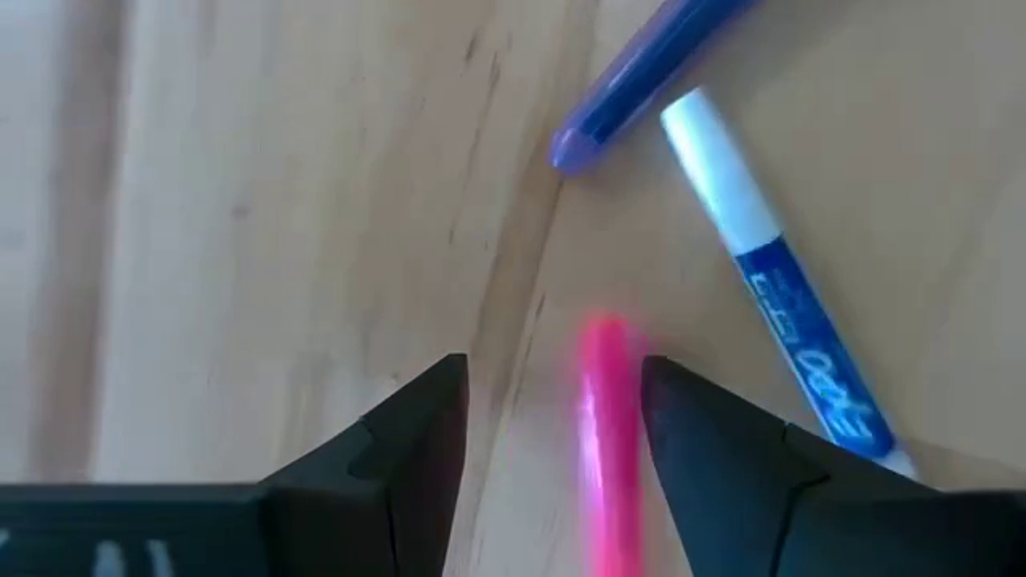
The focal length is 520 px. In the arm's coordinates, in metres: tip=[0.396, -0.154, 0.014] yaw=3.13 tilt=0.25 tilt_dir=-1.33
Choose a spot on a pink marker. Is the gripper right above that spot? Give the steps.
Pink marker: pixel (609, 441)
Where the gripper would land: (564, 379)
Error right in the image ≈ 0.010 m
Error up in the image ≈ -0.014 m
Image right, in the arm's axes = (cos(yaw), sin(yaw)) = (cos(3.13), sin(3.13)) = (-1.000, 0.012)
Image up, in the arm's axes = (-sin(yaw), cos(yaw)) = (-0.012, -1.000)
Move = error right × image right + error up × image up = 0.010 × (-1.000, 0.012) + (-0.014) × (-0.012, -1.000) = (-0.010, 0.014) m
Target = tip + move = (0.396, -0.154) + (-0.010, 0.014) = (0.386, -0.140) m
Distance to move = √((-0.010)² + 0.014²) = 0.017 m
Lined up (within 0.02 m)? 0.017 < 0.02, so yes
